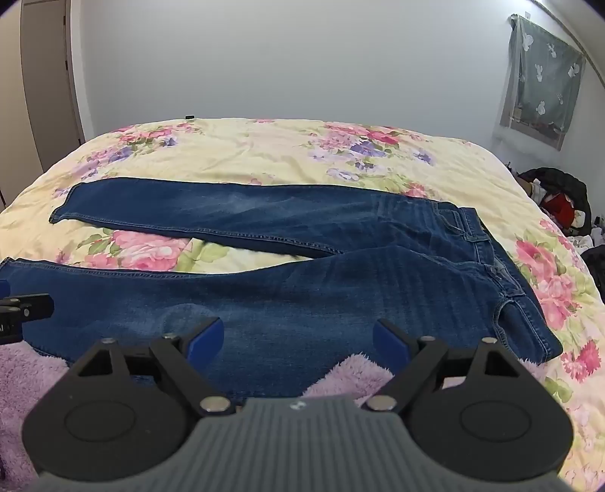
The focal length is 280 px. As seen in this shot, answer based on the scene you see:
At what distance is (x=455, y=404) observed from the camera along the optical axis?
0.05 metres

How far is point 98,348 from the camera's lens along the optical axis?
72 millimetres

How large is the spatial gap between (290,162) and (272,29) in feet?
5.41

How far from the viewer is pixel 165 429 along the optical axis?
4.6cm

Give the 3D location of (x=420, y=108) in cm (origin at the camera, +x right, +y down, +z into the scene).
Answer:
(90.8, -108.6, 177.6)

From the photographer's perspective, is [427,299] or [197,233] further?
[197,233]

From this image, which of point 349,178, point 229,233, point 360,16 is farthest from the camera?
point 360,16

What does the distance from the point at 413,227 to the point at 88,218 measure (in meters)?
0.66

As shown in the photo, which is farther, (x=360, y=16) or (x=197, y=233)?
(x=360, y=16)

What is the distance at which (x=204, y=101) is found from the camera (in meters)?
2.00

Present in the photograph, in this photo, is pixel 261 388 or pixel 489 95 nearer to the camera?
pixel 261 388

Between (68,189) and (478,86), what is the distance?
2489 millimetres

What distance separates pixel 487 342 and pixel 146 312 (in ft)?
1.26

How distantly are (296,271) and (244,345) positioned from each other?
12.3 centimetres

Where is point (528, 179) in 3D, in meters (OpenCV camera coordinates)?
(1.924, -0.627, 1.741)

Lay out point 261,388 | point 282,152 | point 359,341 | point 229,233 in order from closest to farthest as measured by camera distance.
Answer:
point 261,388 < point 359,341 < point 229,233 < point 282,152

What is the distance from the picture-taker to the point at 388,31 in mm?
1450

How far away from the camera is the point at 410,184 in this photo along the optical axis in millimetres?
623

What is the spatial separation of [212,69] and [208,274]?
2102 millimetres

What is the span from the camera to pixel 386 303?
0.36 metres

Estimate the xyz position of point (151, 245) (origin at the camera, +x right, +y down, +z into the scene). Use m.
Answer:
(-0.261, -0.016, 0.457)

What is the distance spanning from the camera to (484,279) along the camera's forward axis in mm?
379

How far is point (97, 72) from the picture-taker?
1.83m
